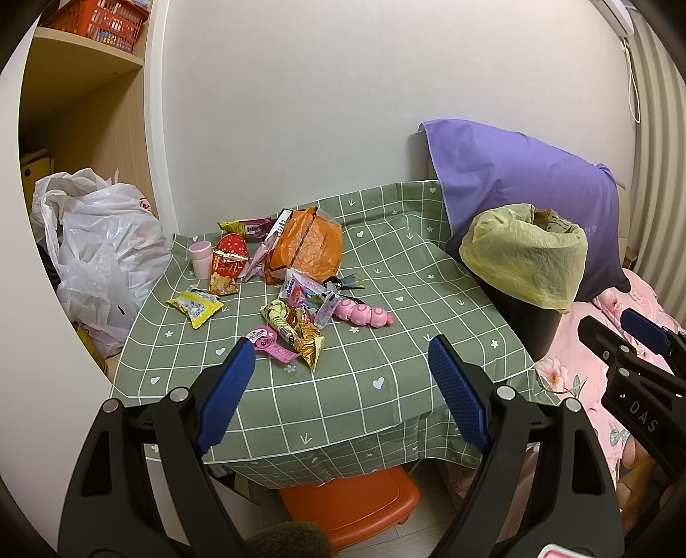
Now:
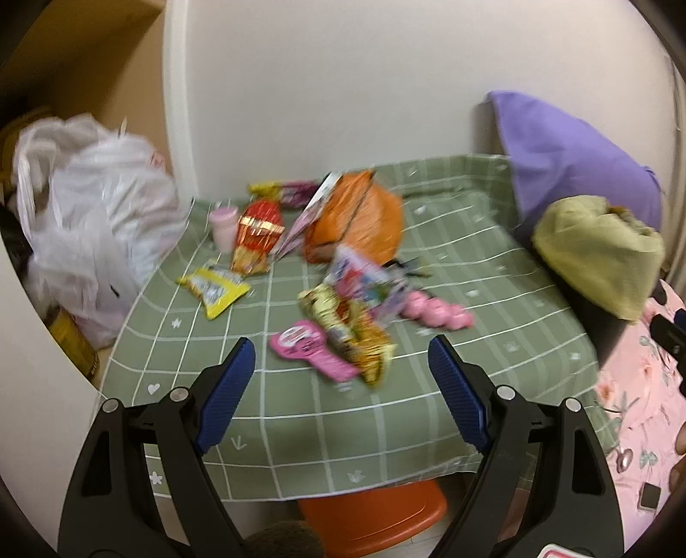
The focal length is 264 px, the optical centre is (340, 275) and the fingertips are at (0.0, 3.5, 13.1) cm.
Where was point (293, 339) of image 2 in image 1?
[254, 338]
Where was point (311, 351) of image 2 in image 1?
[267, 345]
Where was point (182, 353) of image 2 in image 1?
[175, 355]
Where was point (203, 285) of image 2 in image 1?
[187, 304]
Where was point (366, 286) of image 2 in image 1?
[307, 298]
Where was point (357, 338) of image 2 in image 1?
[300, 334]
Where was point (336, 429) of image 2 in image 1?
[283, 397]
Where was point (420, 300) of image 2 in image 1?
[349, 306]
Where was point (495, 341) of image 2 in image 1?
[416, 333]
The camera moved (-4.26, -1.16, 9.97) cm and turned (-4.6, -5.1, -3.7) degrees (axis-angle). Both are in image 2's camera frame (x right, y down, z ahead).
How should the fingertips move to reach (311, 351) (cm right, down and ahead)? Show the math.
Same point in image 1: (267, 345)
Lens distortion: small
Corrected for the turn = (267, 345) rotated by (4.6, 5.1, 3.7) degrees = (289, 318)
Disparity in y = 318 - 351 = -33 px
Pixels from centre = 318 - 275 = 43 px
Depth = (focal length * move down - pixels from centre * move ahead) / disparity = (264 * (-1.16) - 43 * 9.97) / (-33) = (-306.24 - 428.71) / (-33) = -734.95 / (-33) = 22.3 cm
Right of the camera ~ -2.5 cm
Down from the camera ~ 6.7 cm
Offset = (right, down, depth) - fingertips = (-2.5, 6.7, 22.3) - (0.0, 3.5, 13.1) = (-2.5, 3.2, 9.2) cm
Would closing now pinch that exact spot? no
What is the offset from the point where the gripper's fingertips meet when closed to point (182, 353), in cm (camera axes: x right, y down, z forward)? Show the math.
Same point in image 1: (175, 355)
Lens distortion: too large to triangulate
Estimated depth ~ 24.0 cm
Right of the camera ~ -17.0 cm
Down from the camera ~ 8.4 cm
Offset = (right, down, depth) - fingertips = (-17.0, 8.4, 24.0) - (0.0, 3.5, 13.1) = (-17.0, 4.9, 10.9) cm
Would closing now pinch that exact spot? no
